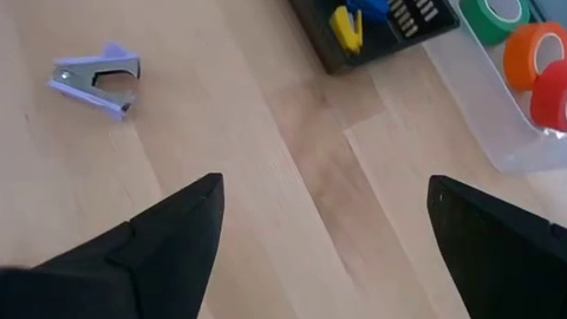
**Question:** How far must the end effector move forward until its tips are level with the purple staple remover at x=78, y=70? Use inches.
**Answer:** 5.8

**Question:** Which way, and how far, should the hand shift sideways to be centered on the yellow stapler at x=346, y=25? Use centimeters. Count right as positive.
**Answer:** 3.2

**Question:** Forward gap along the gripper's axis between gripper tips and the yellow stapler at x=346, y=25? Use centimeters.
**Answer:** 22.7

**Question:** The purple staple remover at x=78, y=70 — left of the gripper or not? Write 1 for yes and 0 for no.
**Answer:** 1

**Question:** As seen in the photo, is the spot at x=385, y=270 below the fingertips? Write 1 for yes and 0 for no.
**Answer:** 1

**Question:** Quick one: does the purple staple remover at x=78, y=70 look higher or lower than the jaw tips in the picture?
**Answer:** higher

